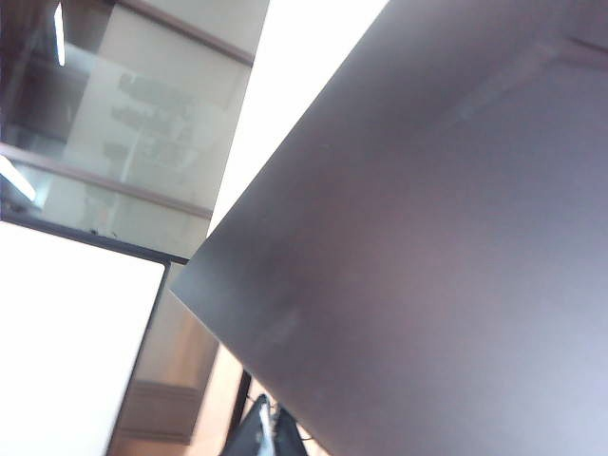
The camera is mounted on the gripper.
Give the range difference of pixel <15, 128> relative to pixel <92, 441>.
0.67 m
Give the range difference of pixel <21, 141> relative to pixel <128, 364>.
0.60 m
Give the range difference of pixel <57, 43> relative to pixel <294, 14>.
1.36 m
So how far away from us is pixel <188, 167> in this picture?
2.20 m
